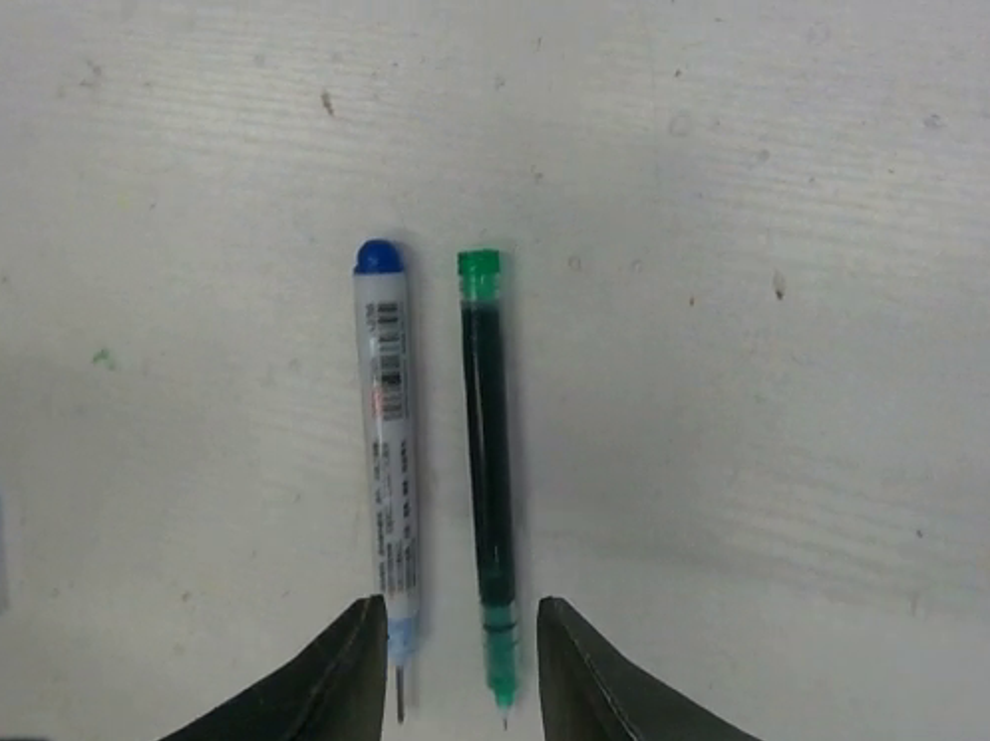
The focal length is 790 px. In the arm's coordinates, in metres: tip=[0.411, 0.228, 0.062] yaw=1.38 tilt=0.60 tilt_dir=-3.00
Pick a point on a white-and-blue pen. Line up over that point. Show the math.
White-and-blue pen: at (382, 306)
Where the gripper would land: (497, 504)
Offset right in the picture ≈ -0.025 m
Offset up in the picture ≈ 0.046 m
Picture right, in the arm's axes = (cos(yaw), sin(yaw)) = (cos(1.38), sin(1.38)) = (0.190, 0.982)
Picture up, in the arm's axes = (-sin(yaw), cos(yaw)) = (-0.982, 0.190)
Move = offset right · picture right + offset up · picture up = -0.025 · (0.190, 0.982) + 0.046 · (-0.982, 0.190) = (-0.050, -0.016) m
New position = tip + move = (0.411, 0.228) + (-0.050, -0.016) = (0.361, 0.212) m
Length of the move = √((-0.050)² + (-0.016)²) = 0.052 m
Lined up to begin with (within 0.02 m)? 0.052 ≥ 0.02, so no
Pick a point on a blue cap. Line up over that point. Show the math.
Blue cap: at (378, 257)
Where the gripper would land: (497, 504)
Offset right in the picture ≈ -0.027 m
Offset up in the picture ≈ 0.057 m
Picture right, in the arm's axes = (cos(yaw), sin(yaw)) = (cos(1.38), sin(1.38)) = (0.190, 0.982)
Picture up, in the arm's axes = (-sin(yaw), cos(yaw)) = (-0.982, 0.190)
Move = offset right · picture right + offset up · picture up = -0.027 · (0.190, 0.982) + 0.057 · (-0.982, 0.190) = (-0.061, -0.016) m
New position = tip + move = (0.411, 0.228) + (-0.061, -0.016) = (0.350, 0.212) m
Length of the move = √((-0.061)² + (-0.016)²) = 0.063 m
Lined up to begin with (within 0.02 m)? 0.063 ≥ 0.02, so no
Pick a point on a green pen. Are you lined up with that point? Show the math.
Green pen: at (480, 267)
Where the gripper would land: (497, 504)
Offset right in the picture ≈ -0.005 m
Offset up in the picture ≈ 0.055 m
Picture right, in the arm's axes = (cos(yaw), sin(yaw)) = (cos(1.38), sin(1.38)) = (0.190, 0.982)
Picture up, in the arm's axes = (-sin(yaw), cos(yaw)) = (-0.982, 0.190)
Move = offset right · picture right + offset up · picture up = -0.005 · (0.190, 0.982) + 0.055 · (-0.982, 0.190) = (-0.055, 0.006) m
New position = tip + move = (0.411, 0.228) + (-0.055, 0.006) = (0.356, 0.234) m
Length of the move = √((-0.055)² + 0.006²) = 0.055 m
Lined up (within 0.02 m)? 0.055 ≥ 0.02, so no
